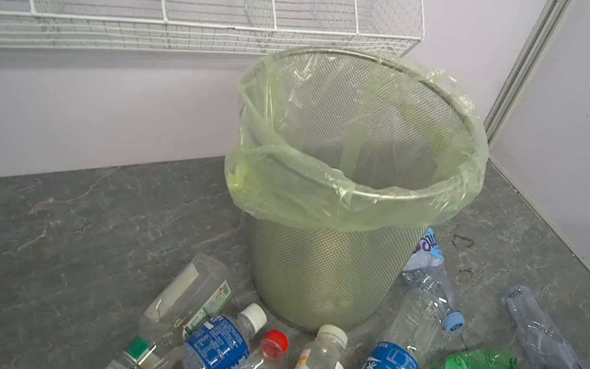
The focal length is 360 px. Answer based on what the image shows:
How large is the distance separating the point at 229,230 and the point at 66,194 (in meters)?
0.259

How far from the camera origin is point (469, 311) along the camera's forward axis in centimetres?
54.9

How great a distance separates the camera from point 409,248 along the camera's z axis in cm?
39.8

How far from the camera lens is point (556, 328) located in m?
0.522

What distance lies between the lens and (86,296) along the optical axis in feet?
1.708

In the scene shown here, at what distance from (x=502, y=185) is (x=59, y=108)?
86.5 centimetres

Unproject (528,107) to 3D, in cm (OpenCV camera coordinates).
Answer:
(57.6, -17.5, 80.6)

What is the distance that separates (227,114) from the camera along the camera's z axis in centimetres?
69.6

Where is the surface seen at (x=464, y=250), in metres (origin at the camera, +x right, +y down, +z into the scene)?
(0.321, 0.116, 0.636)

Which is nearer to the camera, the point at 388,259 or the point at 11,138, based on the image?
the point at 388,259

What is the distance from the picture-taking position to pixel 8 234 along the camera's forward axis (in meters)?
0.577

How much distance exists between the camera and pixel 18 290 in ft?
1.708

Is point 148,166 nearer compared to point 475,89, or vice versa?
point 148,166

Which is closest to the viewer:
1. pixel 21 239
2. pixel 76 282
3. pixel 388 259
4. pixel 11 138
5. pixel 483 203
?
pixel 388 259

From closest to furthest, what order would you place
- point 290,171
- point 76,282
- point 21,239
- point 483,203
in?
point 290,171
point 76,282
point 21,239
point 483,203

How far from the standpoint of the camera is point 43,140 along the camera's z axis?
0.637m

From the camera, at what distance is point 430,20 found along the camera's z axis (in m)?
0.673

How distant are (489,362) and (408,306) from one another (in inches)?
5.01

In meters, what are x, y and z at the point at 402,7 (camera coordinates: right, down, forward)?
(0.201, -0.301, 0.638)

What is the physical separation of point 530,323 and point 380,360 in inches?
11.89

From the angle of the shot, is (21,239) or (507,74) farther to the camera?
(507,74)

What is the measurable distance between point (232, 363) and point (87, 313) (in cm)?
21.0

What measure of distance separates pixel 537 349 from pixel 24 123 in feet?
2.778
